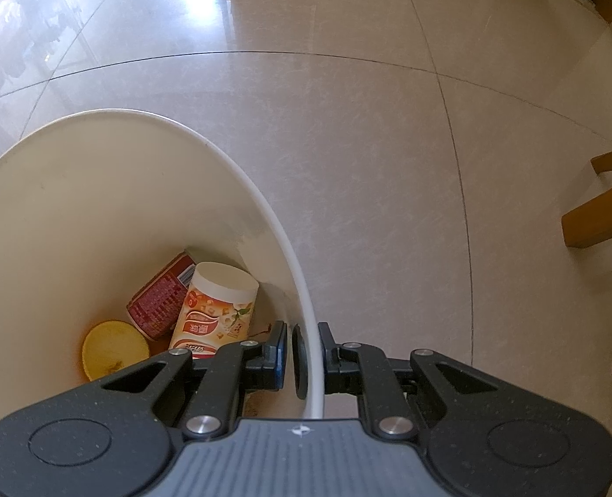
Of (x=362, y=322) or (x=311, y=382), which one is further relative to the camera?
(x=362, y=322)

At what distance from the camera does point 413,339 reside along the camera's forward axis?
14.11 inches

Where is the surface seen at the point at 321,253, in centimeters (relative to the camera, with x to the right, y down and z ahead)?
(1.7, 0.6, 37.6)

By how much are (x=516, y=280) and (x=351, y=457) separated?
1.444 feet

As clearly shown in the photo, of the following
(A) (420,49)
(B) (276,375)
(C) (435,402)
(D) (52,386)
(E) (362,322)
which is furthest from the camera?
(A) (420,49)

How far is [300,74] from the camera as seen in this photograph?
1.432ft

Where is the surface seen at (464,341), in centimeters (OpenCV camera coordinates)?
(19.8, 11.5, 36.1)

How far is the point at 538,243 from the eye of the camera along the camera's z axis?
1.315 feet

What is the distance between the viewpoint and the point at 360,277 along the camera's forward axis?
0.372 m

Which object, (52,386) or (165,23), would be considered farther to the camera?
(165,23)

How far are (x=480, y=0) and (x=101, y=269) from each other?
0.951m

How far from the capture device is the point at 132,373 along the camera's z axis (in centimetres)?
7.3

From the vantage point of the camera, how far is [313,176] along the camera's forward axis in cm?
39.9

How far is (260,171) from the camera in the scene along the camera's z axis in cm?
39.3

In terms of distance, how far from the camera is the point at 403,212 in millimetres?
396

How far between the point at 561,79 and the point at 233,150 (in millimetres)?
755

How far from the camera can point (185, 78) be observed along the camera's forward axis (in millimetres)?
426

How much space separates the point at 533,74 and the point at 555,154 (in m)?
0.217

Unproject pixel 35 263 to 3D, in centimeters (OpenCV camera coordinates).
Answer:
(-17.7, 0.8, 15.9)

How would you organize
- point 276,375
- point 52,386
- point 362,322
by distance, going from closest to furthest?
point 276,375
point 52,386
point 362,322

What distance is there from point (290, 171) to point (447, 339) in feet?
0.932

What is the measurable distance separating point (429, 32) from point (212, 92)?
423 millimetres
